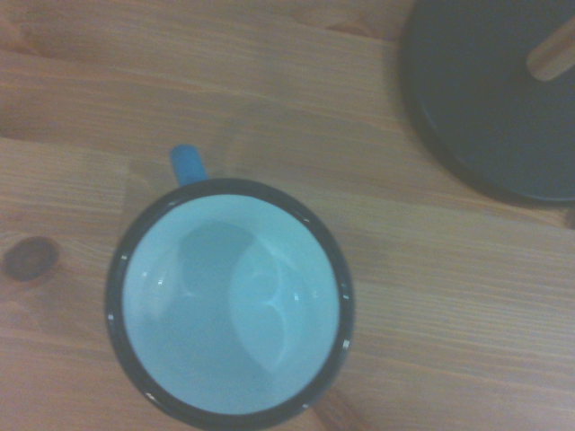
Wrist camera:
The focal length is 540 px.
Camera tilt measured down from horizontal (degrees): 77
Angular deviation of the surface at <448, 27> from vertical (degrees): 87
